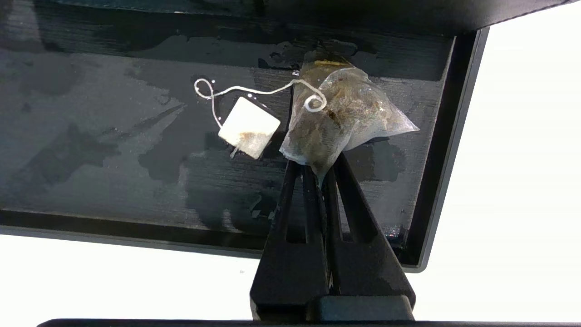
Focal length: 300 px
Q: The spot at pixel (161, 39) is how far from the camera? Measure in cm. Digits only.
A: 12.3
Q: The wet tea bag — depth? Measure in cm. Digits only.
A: 10.2
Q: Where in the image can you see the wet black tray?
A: (91, 136)
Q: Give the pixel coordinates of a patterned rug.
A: Not in the image.
